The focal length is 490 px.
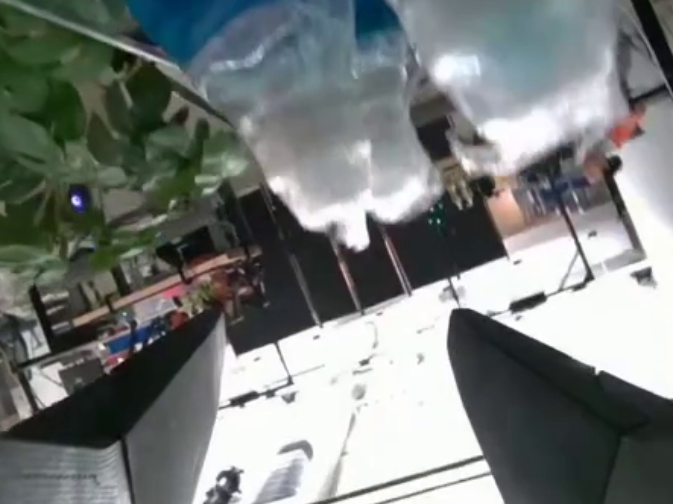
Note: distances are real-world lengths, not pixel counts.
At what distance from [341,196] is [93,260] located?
0.683 ft

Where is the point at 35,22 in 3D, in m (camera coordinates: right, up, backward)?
(-0.102, 0.078, -0.158)

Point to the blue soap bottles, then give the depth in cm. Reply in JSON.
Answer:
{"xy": [319, 107], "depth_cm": 12.0}

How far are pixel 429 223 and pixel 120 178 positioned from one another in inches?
157.63

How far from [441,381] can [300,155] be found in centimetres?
437.7

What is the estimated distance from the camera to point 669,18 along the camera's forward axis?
10.890 ft

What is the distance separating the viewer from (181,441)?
7.6cm

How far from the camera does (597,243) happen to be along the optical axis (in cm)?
422.4

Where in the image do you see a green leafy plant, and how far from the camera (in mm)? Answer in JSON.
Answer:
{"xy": [46, 137], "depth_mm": 187}

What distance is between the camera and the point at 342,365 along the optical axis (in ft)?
14.503

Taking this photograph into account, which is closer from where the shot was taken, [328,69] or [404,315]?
[328,69]

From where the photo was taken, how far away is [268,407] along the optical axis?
14.410ft

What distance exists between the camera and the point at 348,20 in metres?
0.120

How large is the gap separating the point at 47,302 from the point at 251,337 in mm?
1719

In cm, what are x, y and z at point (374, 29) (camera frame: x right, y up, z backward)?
(1.0, 5.7, -12.7)

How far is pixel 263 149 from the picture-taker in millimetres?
131

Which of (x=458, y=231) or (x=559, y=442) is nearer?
(x=559, y=442)

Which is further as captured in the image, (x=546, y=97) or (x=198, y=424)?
(x=546, y=97)

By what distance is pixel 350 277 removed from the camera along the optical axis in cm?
433.2
